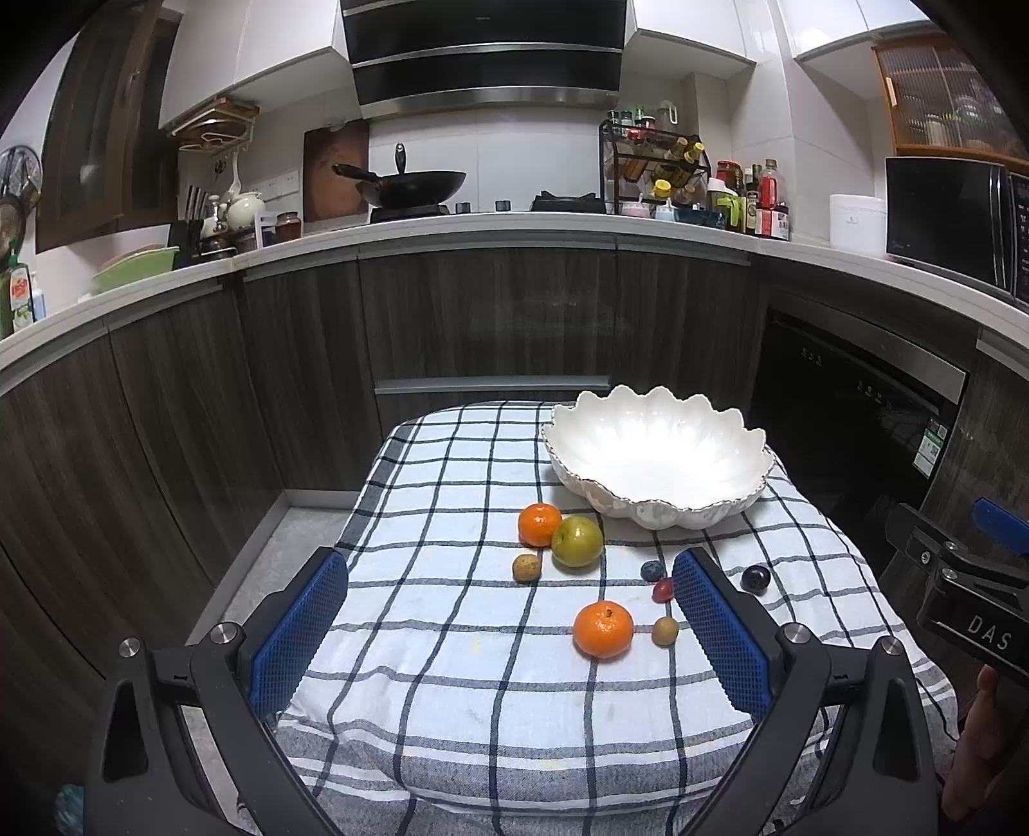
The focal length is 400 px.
[request] Could a parallel gripper set to 6cm close around the green apple?
A. No
B. Yes
[reply] B.
